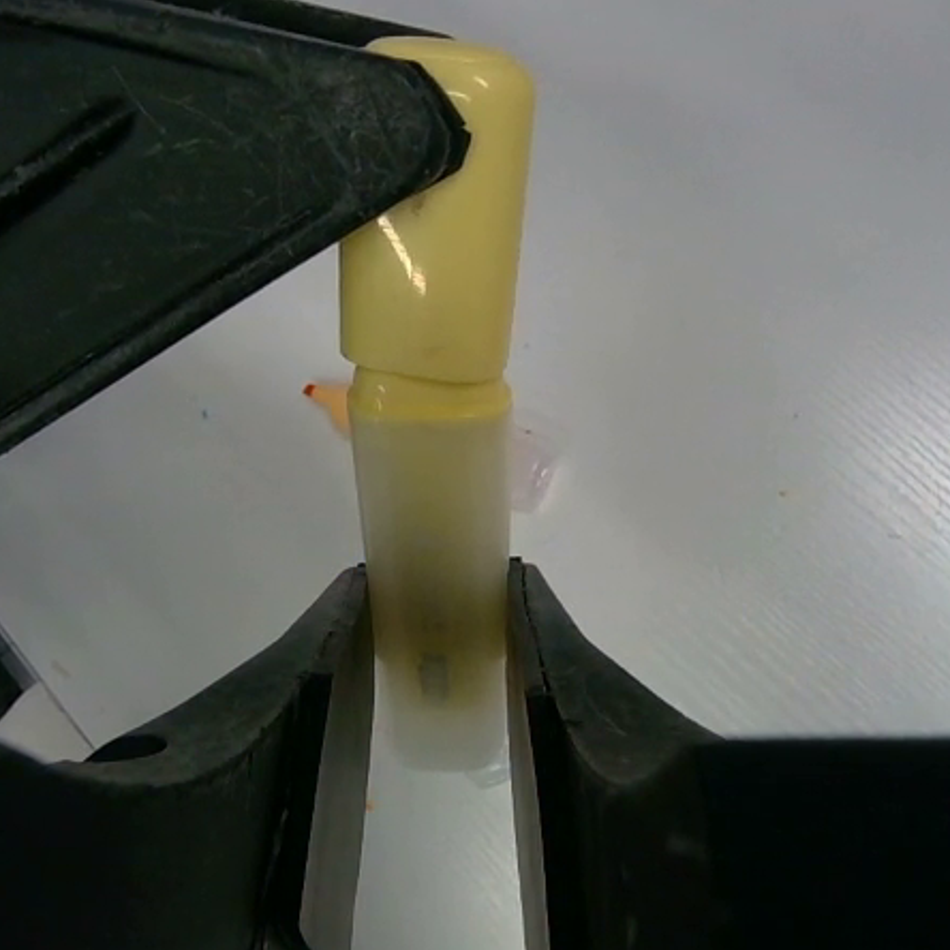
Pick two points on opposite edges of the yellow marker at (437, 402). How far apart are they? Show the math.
Actual size ≈ 2.3 cm
Endpoints: (349, 399), (509, 406)
Size in pixels = √((509 - 349)² + (406 - 399)²) = 160 px
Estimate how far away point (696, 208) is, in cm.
30.1
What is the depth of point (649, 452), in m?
0.296
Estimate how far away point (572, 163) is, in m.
0.316
